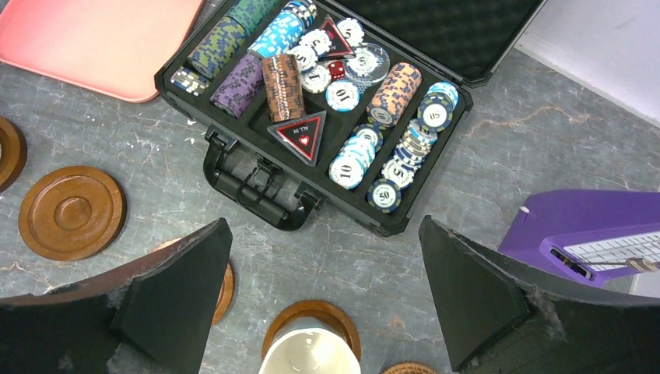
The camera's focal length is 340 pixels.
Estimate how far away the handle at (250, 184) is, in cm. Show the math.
Real size ≈ 5.3 cm
Edges: (239, 204), (263, 165)
Size in the image = √((263 - 239)² + (204 - 165)²) = 46 px
Distance from the camera = focal length · real size / size in the image = 340 · 5.3 / 46 = 39.2 cm
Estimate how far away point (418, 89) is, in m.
0.413
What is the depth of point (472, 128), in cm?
46.6
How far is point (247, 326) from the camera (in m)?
0.379
